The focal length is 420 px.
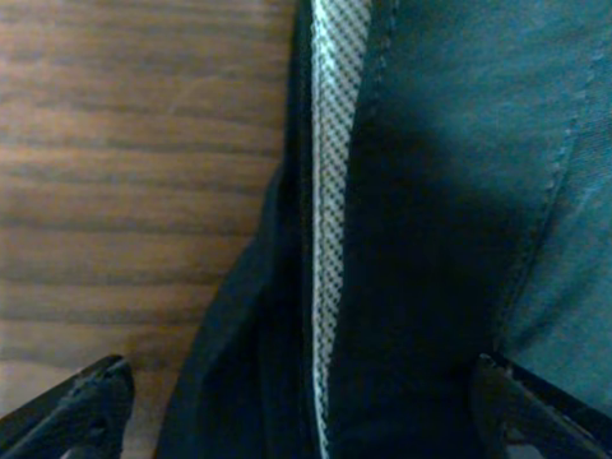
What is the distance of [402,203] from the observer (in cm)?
10.8

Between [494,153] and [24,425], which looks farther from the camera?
[494,153]

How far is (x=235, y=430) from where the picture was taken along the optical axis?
10.0cm

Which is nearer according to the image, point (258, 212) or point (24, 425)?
point (24, 425)

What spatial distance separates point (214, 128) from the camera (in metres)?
0.103

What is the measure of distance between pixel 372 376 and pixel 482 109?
7.6 centimetres

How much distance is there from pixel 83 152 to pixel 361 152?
6.8 centimetres

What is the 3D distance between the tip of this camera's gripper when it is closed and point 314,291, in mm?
20

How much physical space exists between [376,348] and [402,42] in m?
0.078

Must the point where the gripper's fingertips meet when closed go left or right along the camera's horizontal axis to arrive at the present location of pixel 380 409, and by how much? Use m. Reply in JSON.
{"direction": "right", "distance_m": 0.020}

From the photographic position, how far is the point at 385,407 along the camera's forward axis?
10.5 cm

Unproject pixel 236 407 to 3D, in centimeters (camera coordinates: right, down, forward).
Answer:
(-1.7, 4.3, 10.0)

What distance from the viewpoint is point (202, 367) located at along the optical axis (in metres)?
0.099

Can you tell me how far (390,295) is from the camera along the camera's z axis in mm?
106

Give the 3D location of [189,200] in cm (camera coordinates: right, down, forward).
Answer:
(-2.9, -0.7, 10.2)

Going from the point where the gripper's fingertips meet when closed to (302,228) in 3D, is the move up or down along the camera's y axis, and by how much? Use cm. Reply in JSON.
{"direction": "up", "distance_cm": 3.4}

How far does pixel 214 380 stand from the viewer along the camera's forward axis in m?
0.099

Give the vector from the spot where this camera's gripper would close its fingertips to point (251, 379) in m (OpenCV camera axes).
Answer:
(-0.012, 0.002, 0.005)

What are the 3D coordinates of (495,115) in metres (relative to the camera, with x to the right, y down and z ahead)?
(0.051, -0.031, 0.111)

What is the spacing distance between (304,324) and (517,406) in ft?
0.156

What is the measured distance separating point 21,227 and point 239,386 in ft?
0.209

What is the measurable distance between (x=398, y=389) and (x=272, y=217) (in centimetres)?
5.4

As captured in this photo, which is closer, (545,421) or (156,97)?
(545,421)

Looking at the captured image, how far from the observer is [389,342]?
0.105m

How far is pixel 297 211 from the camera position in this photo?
103 mm
